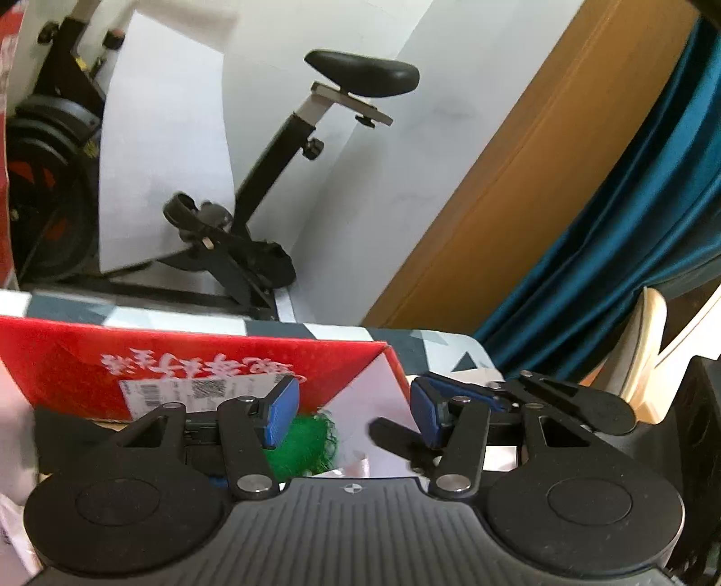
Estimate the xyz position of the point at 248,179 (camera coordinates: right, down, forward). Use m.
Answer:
(-0.253, -0.295, 0.742)

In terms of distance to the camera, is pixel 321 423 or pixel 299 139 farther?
pixel 299 139

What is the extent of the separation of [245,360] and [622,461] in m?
0.226

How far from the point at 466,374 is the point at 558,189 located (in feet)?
1.520

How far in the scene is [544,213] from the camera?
2.179 ft

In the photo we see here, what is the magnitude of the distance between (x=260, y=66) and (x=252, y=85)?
6.3cm

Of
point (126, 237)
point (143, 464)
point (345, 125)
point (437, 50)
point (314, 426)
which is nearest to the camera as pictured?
point (143, 464)

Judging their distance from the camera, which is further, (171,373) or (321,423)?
(321,423)

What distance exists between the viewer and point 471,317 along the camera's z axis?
0.871 metres

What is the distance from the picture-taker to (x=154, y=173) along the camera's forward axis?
0.571m

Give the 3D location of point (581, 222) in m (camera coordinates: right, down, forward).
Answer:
(0.577, -0.206, 0.702)

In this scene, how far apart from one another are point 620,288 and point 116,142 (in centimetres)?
105.0

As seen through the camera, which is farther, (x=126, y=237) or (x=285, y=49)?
(x=285, y=49)

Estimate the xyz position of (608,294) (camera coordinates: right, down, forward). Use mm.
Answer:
(542, -18, 571)

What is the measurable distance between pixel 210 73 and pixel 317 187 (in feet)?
1.855

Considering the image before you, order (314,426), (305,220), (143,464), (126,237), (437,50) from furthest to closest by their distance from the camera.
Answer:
(305,220) → (437,50) → (126,237) → (314,426) → (143,464)

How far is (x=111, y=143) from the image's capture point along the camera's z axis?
0.469 meters

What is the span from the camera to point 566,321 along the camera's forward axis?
2.213ft

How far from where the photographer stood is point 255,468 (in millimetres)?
64

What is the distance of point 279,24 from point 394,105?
1.366ft

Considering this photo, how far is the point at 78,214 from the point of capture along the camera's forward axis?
577mm

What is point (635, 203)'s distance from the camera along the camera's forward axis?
0.560m

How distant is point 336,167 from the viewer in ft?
3.481
